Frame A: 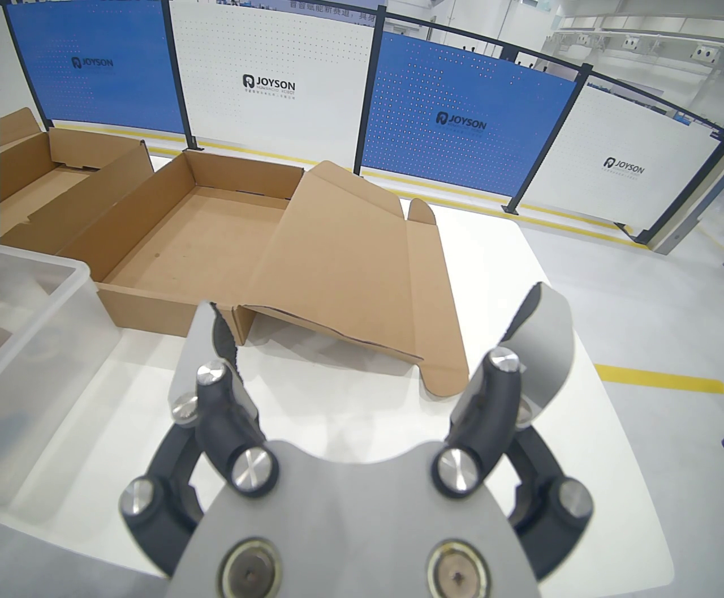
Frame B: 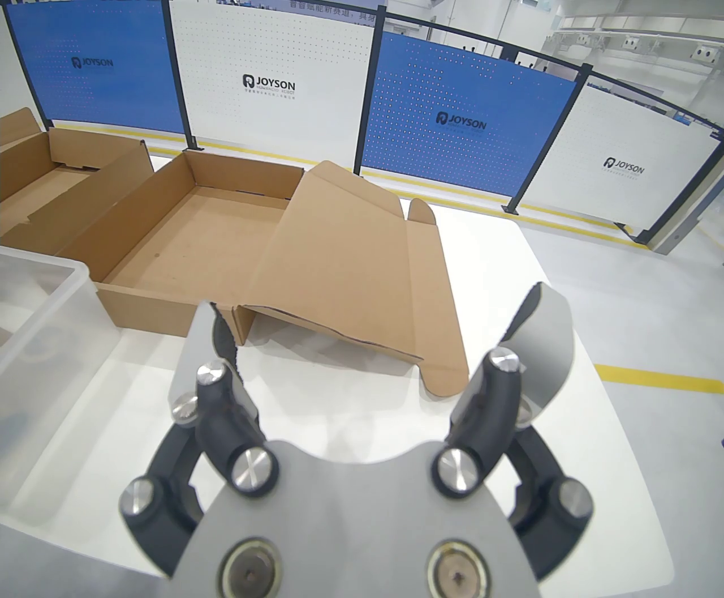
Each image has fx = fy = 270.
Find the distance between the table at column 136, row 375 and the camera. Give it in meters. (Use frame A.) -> 0.26 meters.
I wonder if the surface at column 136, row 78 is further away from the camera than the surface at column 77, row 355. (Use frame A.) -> Yep.
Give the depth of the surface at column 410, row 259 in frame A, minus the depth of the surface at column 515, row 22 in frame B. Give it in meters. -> -1.77 meters.
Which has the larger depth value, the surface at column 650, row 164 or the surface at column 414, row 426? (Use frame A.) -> The surface at column 650, row 164.
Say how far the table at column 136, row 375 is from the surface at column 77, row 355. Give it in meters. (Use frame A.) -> 0.05 meters.
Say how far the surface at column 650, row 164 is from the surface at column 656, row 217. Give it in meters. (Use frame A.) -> 0.59 meters.
